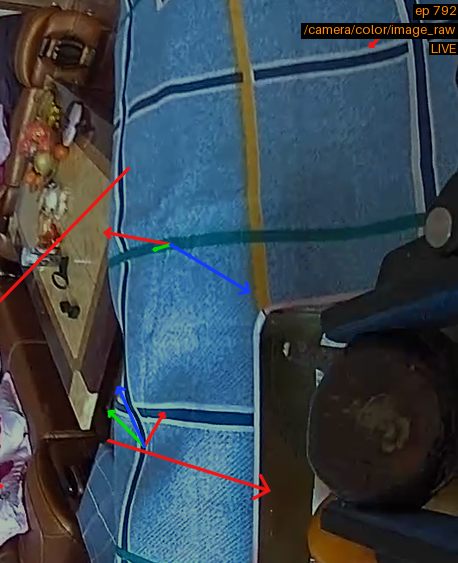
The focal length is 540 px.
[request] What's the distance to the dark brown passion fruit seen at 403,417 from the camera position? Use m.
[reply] 0.10 m.
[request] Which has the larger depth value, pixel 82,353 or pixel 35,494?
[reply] Pixel 35,494.
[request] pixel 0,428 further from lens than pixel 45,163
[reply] Yes.
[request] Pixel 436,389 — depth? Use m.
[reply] 0.10 m.
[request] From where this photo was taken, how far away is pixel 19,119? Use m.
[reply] 2.75 m.
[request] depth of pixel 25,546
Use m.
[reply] 1.79 m.
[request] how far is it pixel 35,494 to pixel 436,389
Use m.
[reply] 1.97 m.
